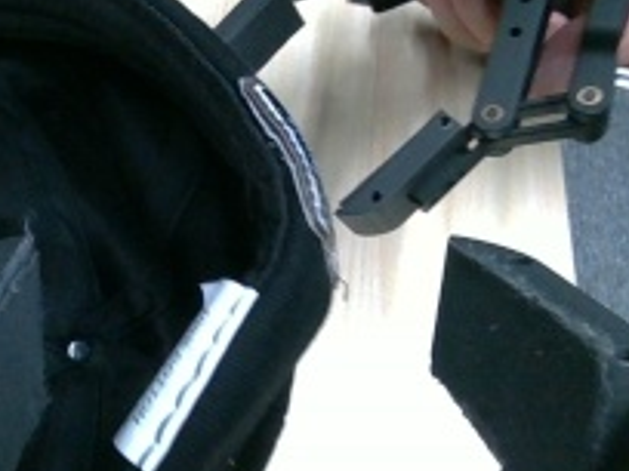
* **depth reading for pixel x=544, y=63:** 7.8 in
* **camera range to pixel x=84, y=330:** 7.9 in
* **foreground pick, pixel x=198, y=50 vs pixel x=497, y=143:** Pixel x=198, y=50
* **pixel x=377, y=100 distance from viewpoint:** 11.6 in
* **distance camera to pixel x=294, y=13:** 9.0 in
